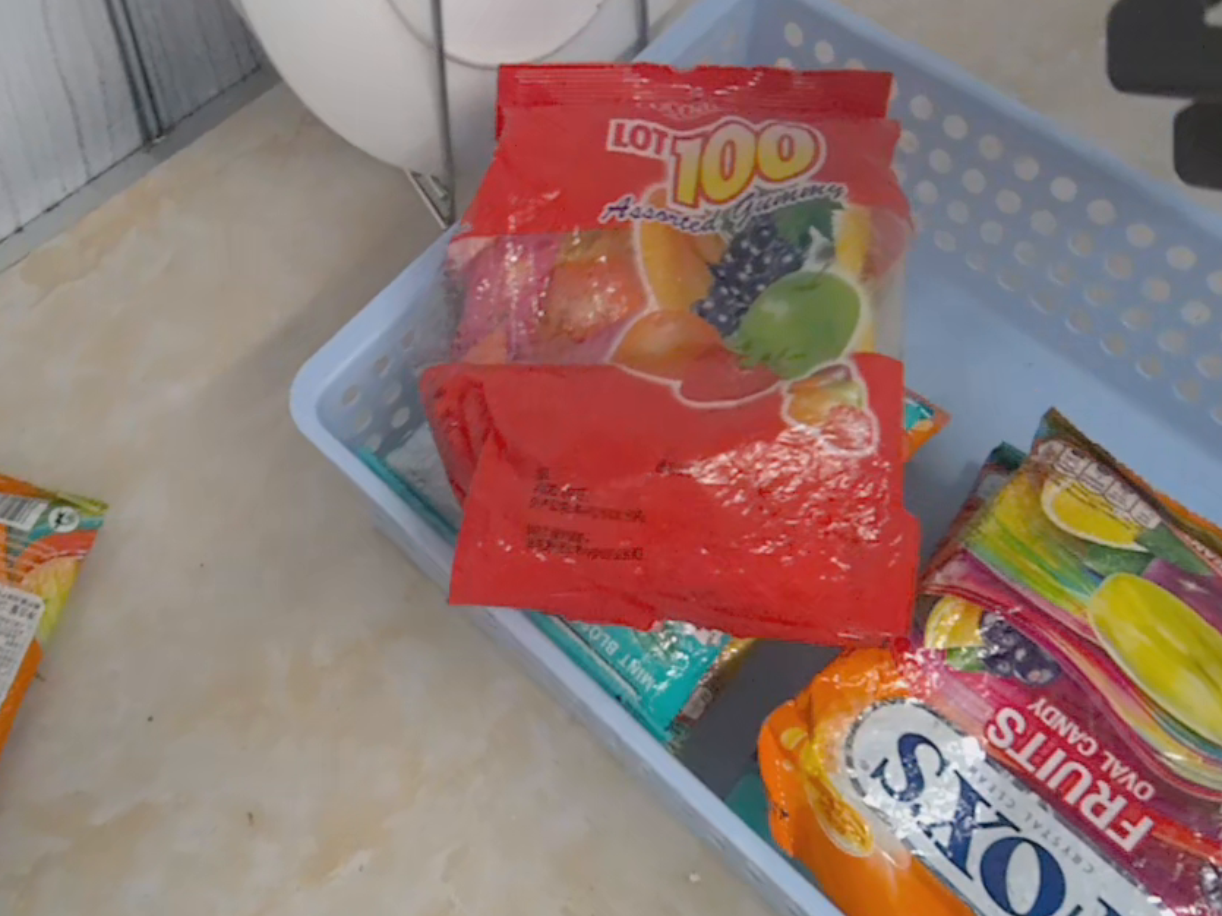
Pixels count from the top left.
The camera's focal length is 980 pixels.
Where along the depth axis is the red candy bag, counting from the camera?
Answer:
It's roughly 265 mm from the lens.
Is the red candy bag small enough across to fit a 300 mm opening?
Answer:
yes
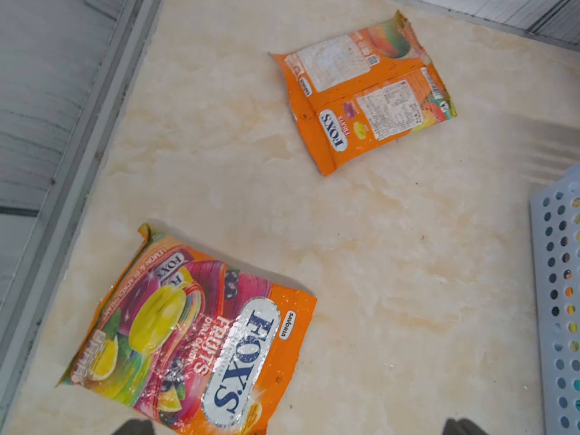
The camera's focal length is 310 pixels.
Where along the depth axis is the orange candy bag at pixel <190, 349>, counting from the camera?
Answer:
It's roughly 240 mm from the lens.
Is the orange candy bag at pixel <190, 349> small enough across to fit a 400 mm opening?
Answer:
yes
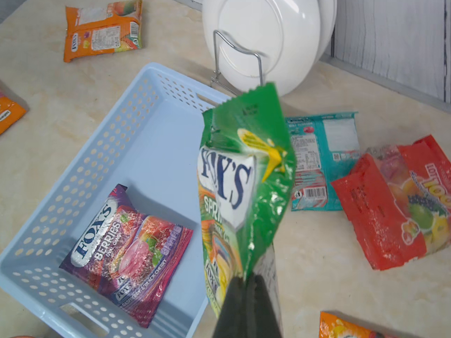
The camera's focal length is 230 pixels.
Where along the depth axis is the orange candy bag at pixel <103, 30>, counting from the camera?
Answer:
It's roughly 489 mm from the lens.
